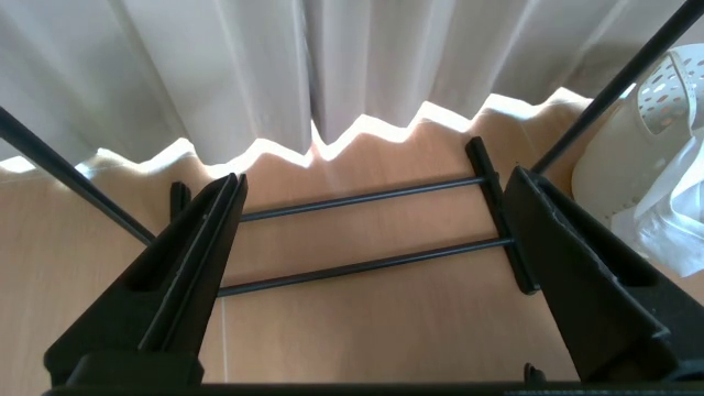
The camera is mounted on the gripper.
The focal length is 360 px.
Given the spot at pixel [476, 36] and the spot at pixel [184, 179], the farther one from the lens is the spot at pixel [184, 179].
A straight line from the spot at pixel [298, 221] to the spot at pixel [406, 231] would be 25 centimetres long.
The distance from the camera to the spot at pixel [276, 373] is 70 centimetres.
